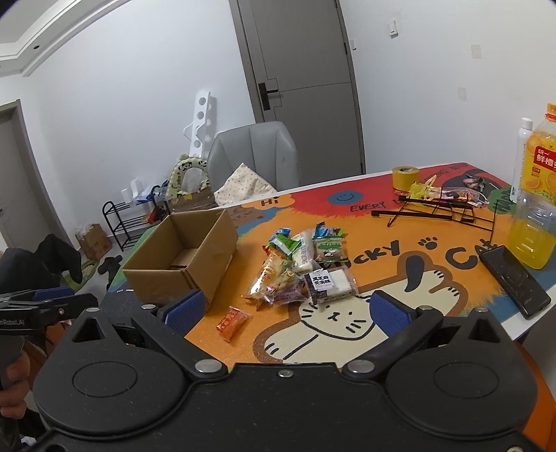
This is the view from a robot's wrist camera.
[request] What is the true 3D distance from the surface at x=479, y=303 to the surface at x=346, y=279?
Options: 13.7 centimeters | 22.9 centimeters
[reply] 22.9 centimeters
[request] What is the true 3D distance from the surface at x=200, y=90 to the surface at x=326, y=308?
Options: 205.8 centimeters | 114.4 centimeters | 370.2 centimeters | 63.6 centimeters
[reply] 205.8 centimeters
[request] What is the true 3D distance from the surface at x=310, y=171 to the surface at x=469, y=180?
Options: 359.4 centimeters | 170.1 centimeters
[reply] 170.1 centimeters
[request] Seen from the camera, which is farther off, the surface at x=200, y=90 or the surface at x=479, y=303?
Options: the surface at x=200, y=90 | the surface at x=479, y=303
[reply] the surface at x=200, y=90
[request] Which has the lower depth value, the surface at x=469, y=180 or the surface at x=354, y=119?
Options: the surface at x=354, y=119 | the surface at x=469, y=180
[reply] the surface at x=469, y=180
